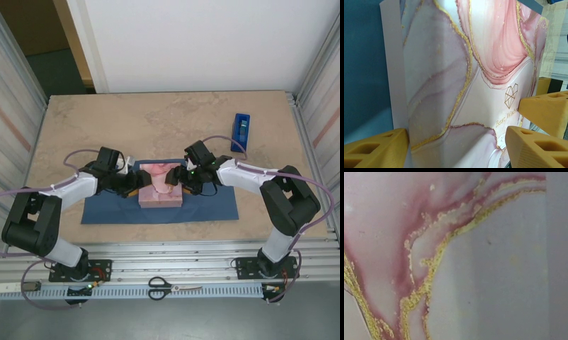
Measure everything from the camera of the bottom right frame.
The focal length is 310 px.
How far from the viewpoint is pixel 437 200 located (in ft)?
0.15

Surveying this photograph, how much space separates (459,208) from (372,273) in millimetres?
23

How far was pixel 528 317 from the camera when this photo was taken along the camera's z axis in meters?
0.06

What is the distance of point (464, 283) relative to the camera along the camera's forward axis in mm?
50

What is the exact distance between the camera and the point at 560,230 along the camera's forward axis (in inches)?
3.08

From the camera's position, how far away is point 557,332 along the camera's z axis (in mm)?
82

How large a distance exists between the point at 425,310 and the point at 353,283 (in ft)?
0.07

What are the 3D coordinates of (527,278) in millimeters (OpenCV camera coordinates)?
(14, 4, 60)

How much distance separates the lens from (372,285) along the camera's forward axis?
0.06 meters

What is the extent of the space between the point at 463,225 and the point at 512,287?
0.02 m

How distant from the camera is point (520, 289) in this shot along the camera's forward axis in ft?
0.19

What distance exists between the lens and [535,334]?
6.5 cm

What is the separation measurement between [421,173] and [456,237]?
1.1 centimetres

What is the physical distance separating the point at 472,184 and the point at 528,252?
19 mm

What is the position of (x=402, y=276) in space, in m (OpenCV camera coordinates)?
(-0.010, 0.004, 0.055)

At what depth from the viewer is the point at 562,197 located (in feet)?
0.26

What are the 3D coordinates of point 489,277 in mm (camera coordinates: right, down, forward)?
(5, 4, 52)
